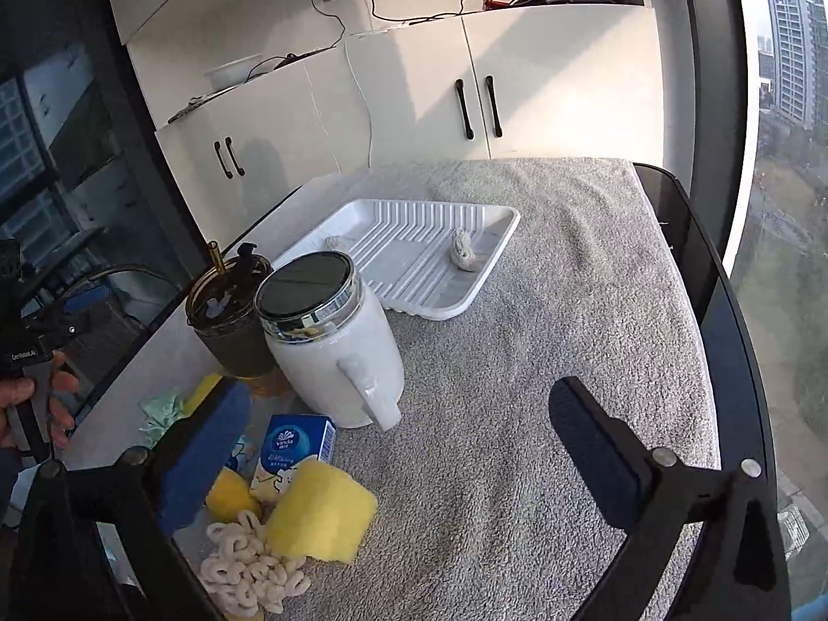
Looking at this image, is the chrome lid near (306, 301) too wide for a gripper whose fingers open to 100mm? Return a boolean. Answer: False
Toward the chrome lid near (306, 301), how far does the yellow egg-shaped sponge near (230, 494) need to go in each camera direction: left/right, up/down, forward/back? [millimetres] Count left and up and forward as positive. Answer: [-62, 139, 16]
